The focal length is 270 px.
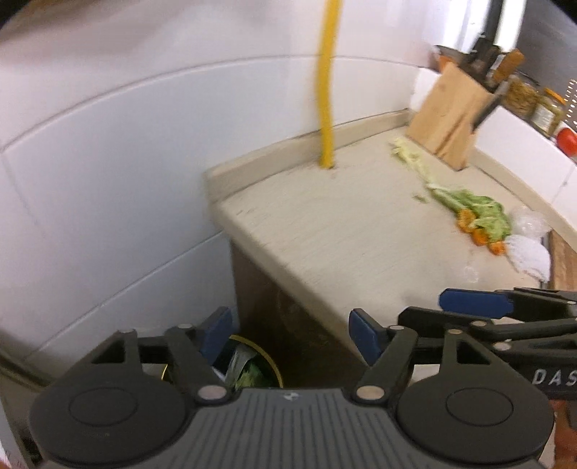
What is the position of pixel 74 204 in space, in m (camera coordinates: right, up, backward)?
(-0.214, 0.045, -0.201)

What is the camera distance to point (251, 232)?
0.986 ft

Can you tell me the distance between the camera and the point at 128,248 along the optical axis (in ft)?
0.931

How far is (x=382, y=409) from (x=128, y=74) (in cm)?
27.4

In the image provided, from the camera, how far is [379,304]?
0.253 meters

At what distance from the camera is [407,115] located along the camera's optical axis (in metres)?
0.572

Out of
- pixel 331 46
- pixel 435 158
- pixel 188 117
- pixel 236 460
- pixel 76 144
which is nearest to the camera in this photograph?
pixel 236 460

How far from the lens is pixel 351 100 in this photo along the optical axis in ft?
1.357

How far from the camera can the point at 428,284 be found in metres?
0.275

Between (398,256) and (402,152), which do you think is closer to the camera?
(398,256)

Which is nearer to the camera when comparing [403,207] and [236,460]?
[236,460]

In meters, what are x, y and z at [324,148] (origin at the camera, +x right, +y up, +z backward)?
(0.051, 0.152, -0.384)

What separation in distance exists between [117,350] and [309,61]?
0.372 m

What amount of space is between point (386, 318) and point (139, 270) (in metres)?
0.304

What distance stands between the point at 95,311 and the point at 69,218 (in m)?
0.148

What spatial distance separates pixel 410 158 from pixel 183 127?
15.68 inches

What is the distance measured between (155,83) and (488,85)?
0.528 metres

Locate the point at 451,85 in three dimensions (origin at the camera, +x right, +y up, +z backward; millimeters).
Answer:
(318, 324, -389)

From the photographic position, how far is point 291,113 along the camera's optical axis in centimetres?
34.2

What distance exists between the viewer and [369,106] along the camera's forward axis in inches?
18.28

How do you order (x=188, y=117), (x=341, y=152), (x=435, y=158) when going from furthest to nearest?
(x=435, y=158) > (x=341, y=152) > (x=188, y=117)

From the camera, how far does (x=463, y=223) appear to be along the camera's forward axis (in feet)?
1.119

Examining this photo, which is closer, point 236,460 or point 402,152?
point 236,460
